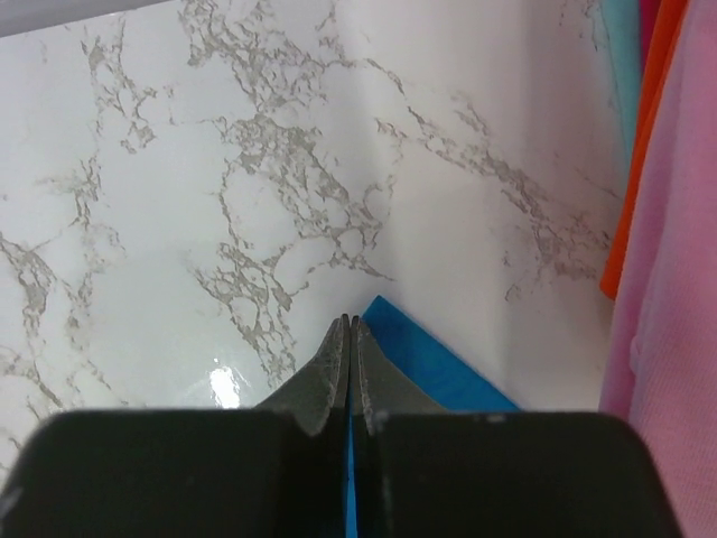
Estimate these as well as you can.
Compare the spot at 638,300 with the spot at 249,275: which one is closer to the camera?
Pretty sure it's the spot at 638,300.
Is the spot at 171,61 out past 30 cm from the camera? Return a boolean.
false
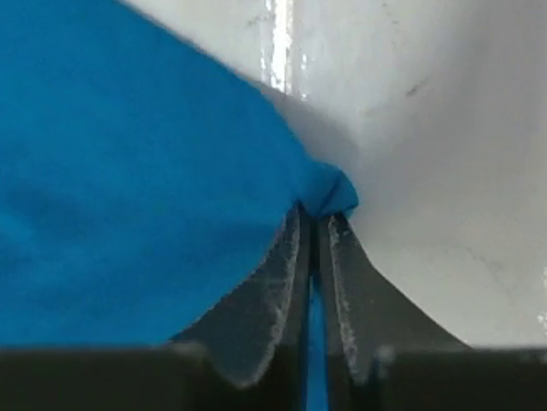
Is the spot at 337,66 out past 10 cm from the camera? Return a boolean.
true
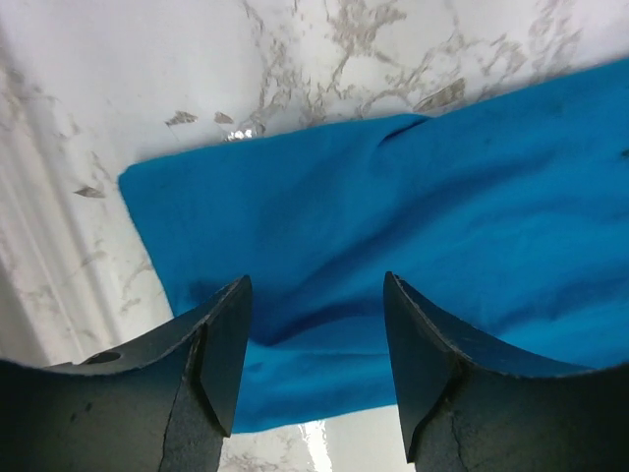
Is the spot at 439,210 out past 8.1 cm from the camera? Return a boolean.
true
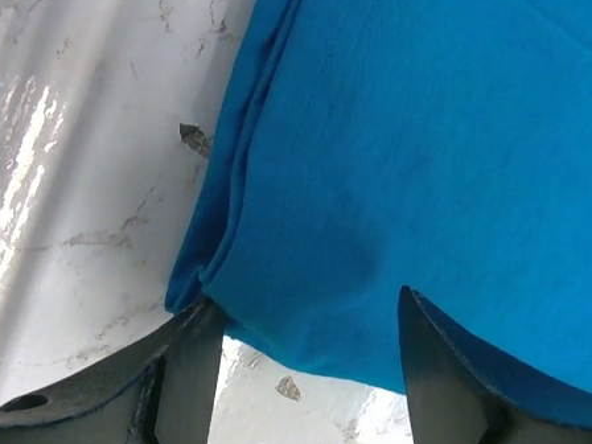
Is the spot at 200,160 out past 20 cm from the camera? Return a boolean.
false
